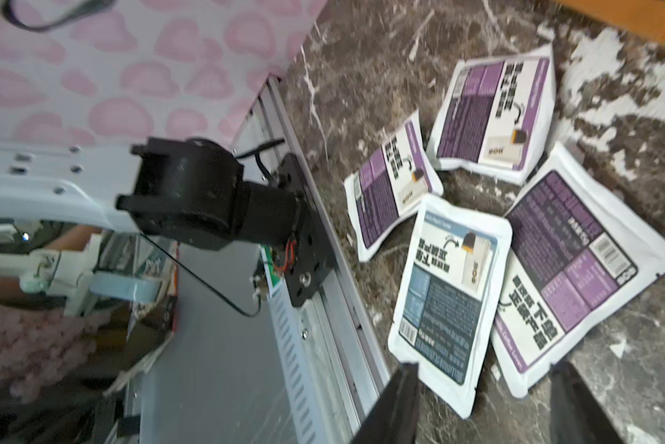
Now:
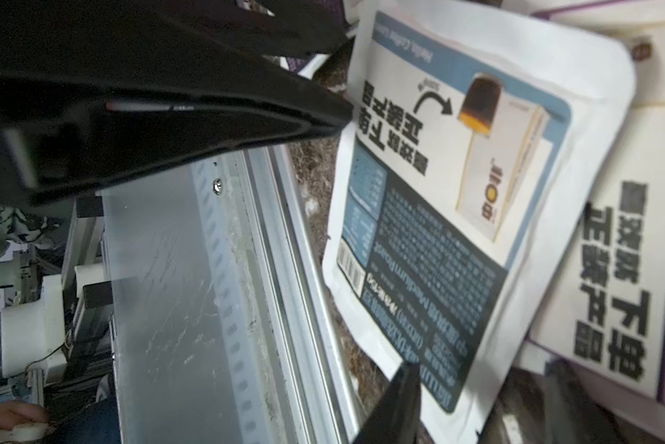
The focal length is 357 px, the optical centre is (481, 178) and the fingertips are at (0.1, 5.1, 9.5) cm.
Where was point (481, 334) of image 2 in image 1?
[474, 335]
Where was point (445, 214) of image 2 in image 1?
[457, 286]
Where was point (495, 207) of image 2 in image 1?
[476, 278]
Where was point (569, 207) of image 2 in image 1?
[498, 266]
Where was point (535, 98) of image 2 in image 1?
[486, 237]
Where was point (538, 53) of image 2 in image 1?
[485, 224]
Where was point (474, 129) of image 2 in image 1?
[467, 251]
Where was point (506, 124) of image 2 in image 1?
[478, 247]
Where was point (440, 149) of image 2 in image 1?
[454, 261]
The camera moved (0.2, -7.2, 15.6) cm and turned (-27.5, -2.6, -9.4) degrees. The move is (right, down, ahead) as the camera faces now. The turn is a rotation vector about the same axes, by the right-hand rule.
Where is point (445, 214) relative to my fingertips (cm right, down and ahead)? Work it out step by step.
In image 1: (457, 286)
Lens distortion: small, but non-square pixels can throw off triangulation
Depth ≈ 11.1 cm
Right of the camera = (x - centre x) · depth / focal length = (445 - 481) · 11.1 / 357 = -1.1 cm
Down from the camera = (y - centre y) · depth / focal length = (214 - 178) · 11.1 / 357 = 1.1 cm
Offset = (right, down, depth) - fingertips = (-1.1, 1.1, 11.1) - (0.1, 5.1, 9.5) = (-1.2, -4.0, 1.6) cm
Between the fingers? no
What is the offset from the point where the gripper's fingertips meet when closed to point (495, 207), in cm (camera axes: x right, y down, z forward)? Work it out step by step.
In image 1: (476, 278)
Lens distortion: small, but non-square pixels can throw off triangulation
Depth ≈ 9.9 cm
Right of the camera = (x - centre x) · depth / focal length = (495 - 481) · 9.9 / 357 = 0.4 cm
Down from the camera = (y - centre y) · depth / focal length = (207 - 178) · 9.9 / 357 = 0.8 cm
Offset = (right, down, depth) - fingertips = (0.4, 0.8, 9.9) - (0.1, 5.1, 9.5) = (0.3, -4.3, 0.4) cm
Between the fingers? no
